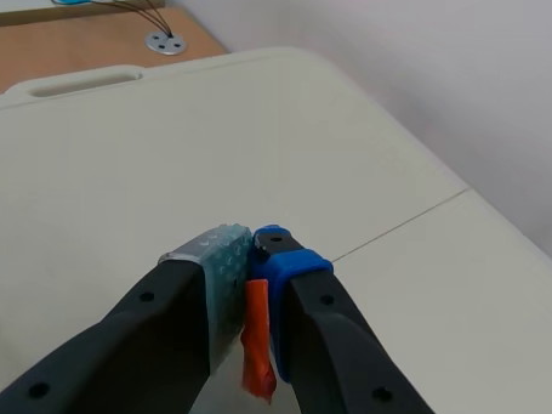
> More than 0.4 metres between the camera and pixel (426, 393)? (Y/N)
N.
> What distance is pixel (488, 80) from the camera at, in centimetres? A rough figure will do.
56
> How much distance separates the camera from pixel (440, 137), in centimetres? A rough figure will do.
63
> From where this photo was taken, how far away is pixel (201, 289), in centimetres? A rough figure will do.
10
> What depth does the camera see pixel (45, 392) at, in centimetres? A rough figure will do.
7
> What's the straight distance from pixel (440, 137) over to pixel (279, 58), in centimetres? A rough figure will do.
25
